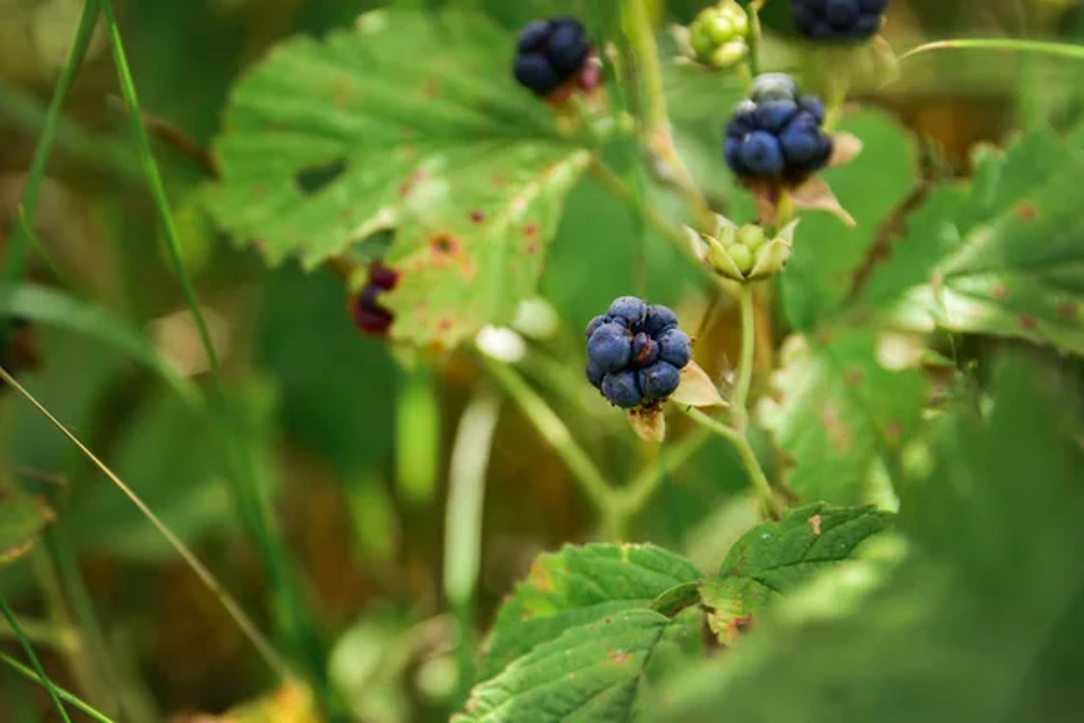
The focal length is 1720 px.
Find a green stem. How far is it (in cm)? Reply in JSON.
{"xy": [467, 523], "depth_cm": 29.7}
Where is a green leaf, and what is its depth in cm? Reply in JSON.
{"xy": [403, 163], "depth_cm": 26.3}
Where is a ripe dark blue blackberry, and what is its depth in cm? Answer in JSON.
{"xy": [777, 134], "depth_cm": 22.4}
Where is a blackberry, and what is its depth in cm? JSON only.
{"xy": [636, 353], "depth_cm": 20.4}
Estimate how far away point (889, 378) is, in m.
0.242
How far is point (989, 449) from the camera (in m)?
0.171
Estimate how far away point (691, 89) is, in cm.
33.4
